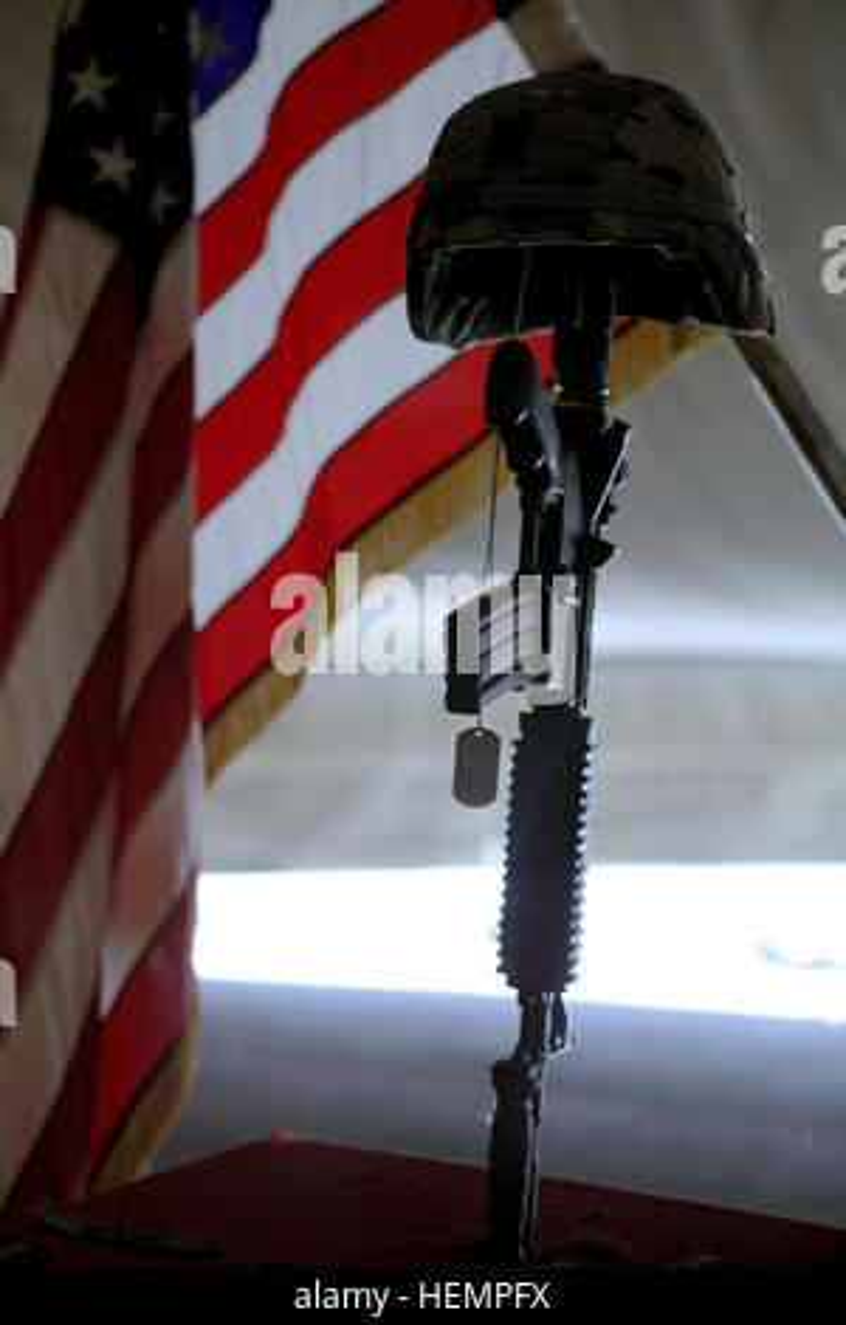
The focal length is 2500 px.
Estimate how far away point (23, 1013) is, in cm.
247.6
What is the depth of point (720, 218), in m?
1.892
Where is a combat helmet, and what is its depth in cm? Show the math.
Position in the image: (579, 212)
Edges: (413, 215), (745, 212)
Size in pixels = √((745 − 413)² + (215 − 212)²) = 332 px
Real size ≈ 25.0 cm
Distance from the camera = focal length × real size ÷ size in pixels = 2500 × 25.0 ÷ 332 = 188.3 cm
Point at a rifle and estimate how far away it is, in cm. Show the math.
Position in the image: (548, 723)
Edges: (514, 1255), (590, 274)
Size in pixels = √((590 − 514)² + (1255 − 274)²) = 984 px
Real size ≈ 72.9 cm
Distance from the camera = focal length × real size ÷ size in pixels = 2500 × 72.9 ÷ 984 = 185.2 cm
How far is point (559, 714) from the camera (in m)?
1.875
